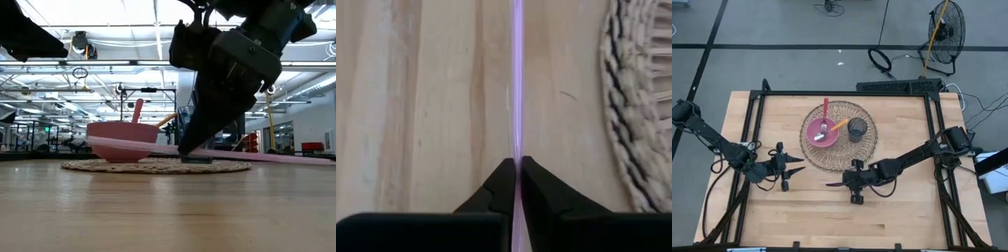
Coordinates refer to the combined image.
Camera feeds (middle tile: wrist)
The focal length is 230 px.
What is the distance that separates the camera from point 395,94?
15.3cm

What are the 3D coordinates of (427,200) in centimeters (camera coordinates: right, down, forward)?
(-4.6, 4.5, 13.4)

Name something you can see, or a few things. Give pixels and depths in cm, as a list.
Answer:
- thin pink utensil [517,84]: 15.3 cm

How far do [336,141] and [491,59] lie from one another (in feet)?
0.390

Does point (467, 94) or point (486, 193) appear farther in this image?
point (467, 94)

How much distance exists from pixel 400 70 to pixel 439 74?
29 mm

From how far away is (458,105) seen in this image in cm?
15.0

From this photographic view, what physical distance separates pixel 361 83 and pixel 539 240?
154mm

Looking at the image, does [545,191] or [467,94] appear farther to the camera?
[467,94]

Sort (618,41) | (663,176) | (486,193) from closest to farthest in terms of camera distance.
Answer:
(486,193)
(663,176)
(618,41)

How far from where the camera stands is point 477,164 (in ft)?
0.457

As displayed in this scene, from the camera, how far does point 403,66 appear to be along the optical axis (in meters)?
0.158

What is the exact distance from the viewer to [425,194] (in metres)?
0.135

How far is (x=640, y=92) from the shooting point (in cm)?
14.5

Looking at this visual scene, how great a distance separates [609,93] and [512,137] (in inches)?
2.63

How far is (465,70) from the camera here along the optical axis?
0.513 ft

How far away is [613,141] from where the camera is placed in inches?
5.42

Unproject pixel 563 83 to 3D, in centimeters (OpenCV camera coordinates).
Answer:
(3.9, -2.8, 15.3)
